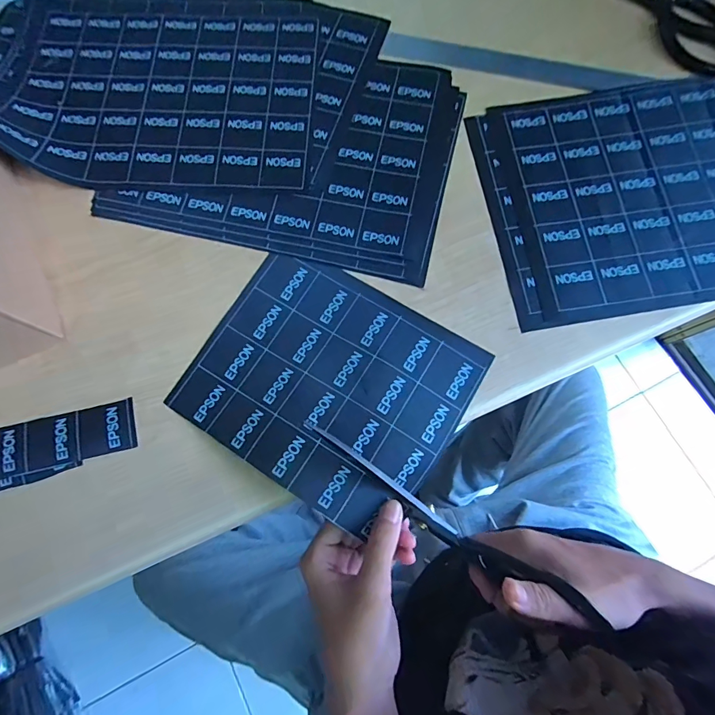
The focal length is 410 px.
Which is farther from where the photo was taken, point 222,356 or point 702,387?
point 702,387

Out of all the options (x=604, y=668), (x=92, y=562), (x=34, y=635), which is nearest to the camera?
(x=604, y=668)

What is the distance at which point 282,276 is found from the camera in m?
0.352

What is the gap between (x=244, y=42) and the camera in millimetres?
412

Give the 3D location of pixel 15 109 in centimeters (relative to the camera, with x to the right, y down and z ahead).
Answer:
(-31.9, -23.2, 38.1)

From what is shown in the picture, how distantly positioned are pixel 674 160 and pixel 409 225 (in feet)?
0.814

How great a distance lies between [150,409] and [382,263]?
225mm

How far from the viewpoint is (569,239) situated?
354mm

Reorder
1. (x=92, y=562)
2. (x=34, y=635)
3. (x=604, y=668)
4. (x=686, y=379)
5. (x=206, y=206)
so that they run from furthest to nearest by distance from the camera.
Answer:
(x=686, y=379) > (x=34, y=635) > (x=206, y=206) > (x=92, y=562) > (x=604, y=668)

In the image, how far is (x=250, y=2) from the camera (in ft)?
1.393

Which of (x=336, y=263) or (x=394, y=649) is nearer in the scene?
(x=394, y=649)

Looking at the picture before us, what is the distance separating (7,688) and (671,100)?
55.44 inches

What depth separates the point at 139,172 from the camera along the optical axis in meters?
0.377

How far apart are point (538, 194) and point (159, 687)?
1.366m

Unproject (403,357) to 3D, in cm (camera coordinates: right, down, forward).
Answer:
(3.7, 0.0, 32.6)

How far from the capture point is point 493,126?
384 mm

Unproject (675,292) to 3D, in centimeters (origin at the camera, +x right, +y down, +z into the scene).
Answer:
(26.3, -5.4, 33.7)

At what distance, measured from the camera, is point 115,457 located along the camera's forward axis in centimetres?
31.7

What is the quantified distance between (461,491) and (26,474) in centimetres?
69.5

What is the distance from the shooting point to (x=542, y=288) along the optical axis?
0.344 metres

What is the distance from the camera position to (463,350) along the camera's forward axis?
0.331 metres

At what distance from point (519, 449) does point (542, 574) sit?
1.223 ft

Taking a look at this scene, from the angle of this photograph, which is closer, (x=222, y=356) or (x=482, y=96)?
(x=222, y=356)
